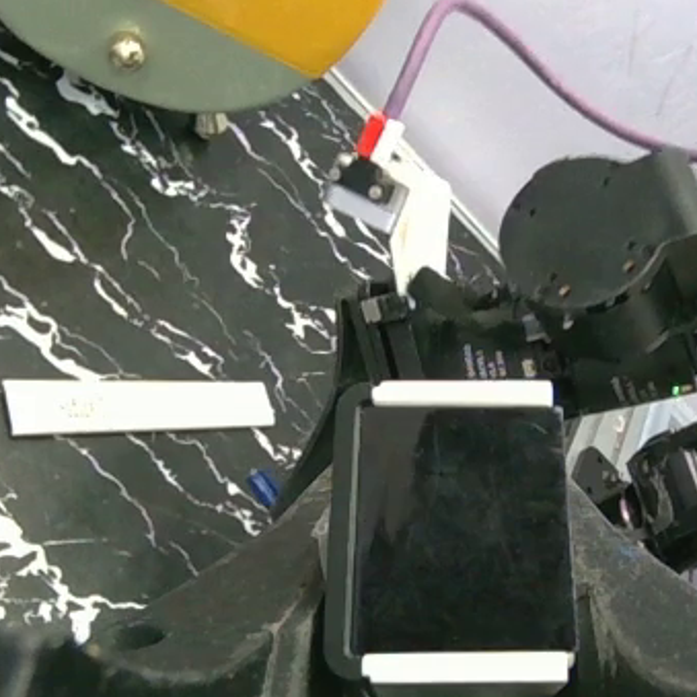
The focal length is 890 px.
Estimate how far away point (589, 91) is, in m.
0.77
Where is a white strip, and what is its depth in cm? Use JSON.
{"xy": [66, 408], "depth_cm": 44.4}
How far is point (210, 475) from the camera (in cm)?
48.4
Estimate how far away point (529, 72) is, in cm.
77.8
